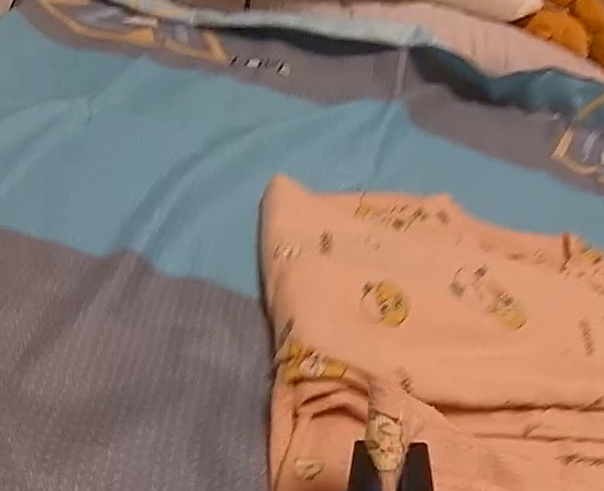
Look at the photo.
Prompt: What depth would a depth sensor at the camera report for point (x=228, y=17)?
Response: 0.547 metres

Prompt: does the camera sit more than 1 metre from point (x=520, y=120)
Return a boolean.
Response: false

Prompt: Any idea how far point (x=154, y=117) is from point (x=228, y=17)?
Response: 0.233 metres

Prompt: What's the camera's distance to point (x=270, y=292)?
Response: 0.246 metres

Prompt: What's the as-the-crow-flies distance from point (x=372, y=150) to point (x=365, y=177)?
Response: 0.037 metres

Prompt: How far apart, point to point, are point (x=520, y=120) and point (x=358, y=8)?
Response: 0.227 metres

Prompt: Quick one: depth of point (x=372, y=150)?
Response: 0.397 metres

